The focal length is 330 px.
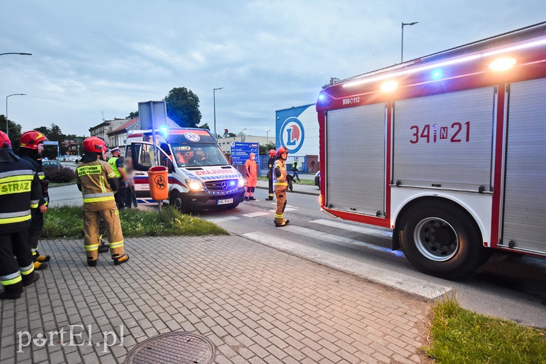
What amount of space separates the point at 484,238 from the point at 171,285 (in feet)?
13.3

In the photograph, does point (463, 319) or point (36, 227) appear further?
point (36, 227)

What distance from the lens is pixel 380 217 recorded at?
5.39 meters

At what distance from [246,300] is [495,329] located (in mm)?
2493

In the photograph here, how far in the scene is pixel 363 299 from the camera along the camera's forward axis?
12.9 feet

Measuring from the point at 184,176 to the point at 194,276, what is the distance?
207 inches

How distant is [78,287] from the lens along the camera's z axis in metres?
4.19

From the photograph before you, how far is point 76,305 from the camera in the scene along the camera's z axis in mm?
3680

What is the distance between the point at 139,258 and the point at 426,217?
4523 mm

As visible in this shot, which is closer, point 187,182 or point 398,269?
point 398,269

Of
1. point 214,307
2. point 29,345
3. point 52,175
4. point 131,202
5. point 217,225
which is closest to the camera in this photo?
point 29,345

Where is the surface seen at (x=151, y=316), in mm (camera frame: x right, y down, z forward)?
(-1270, 1407, 3455)

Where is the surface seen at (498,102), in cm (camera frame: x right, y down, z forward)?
(276, -97, 404)

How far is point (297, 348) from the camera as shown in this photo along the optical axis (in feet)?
9.53

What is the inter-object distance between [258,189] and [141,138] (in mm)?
8320

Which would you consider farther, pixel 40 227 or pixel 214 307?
pixel 40 227

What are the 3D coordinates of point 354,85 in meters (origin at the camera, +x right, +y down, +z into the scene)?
(1.38, -1.64, 5.64)

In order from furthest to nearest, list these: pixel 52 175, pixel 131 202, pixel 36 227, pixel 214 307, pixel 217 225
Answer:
pixel 52 175 > pixel 131 202 > pixel 217 225 > pixel 36 227 > pixel 214 307

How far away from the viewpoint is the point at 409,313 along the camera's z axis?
11.7ft

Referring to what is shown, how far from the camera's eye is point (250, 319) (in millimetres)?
3398

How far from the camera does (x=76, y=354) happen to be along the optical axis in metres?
2.79

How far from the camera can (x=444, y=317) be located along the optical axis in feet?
10.9

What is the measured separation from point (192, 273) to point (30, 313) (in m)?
1.90
